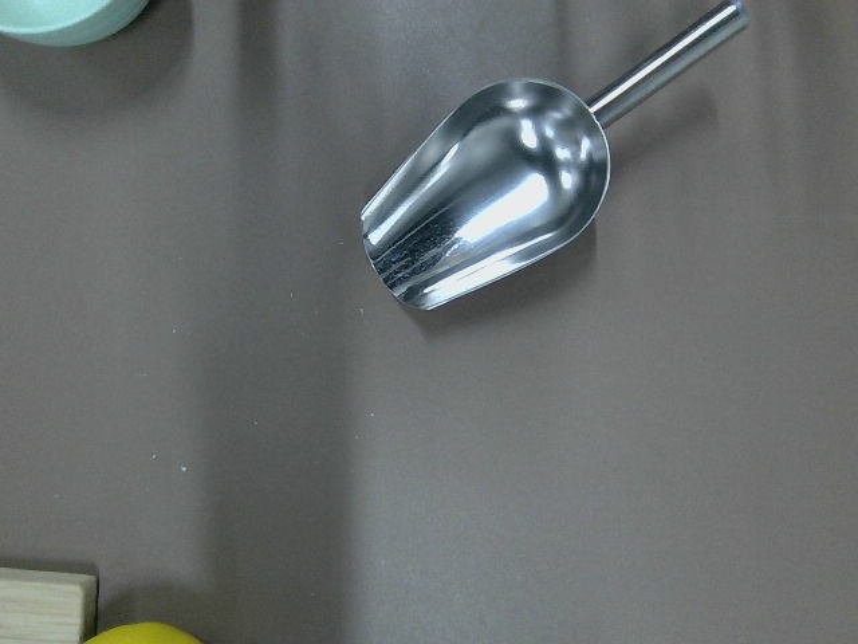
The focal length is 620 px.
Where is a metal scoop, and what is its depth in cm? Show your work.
Pixel: (488, 191)
Endpoints: (520, 79), (602, 202)
Size in pixels = sqrt((602 - 520)^2 + (202 - 79)^2) = 148 px
Actual size: about 8.1 cm
Depth = focal length * actual size / size in pixels = 620 * 8.1 / 148 = 33.9 cm
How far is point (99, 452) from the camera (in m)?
0.38
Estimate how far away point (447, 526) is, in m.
0.37
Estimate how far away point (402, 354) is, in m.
0.37
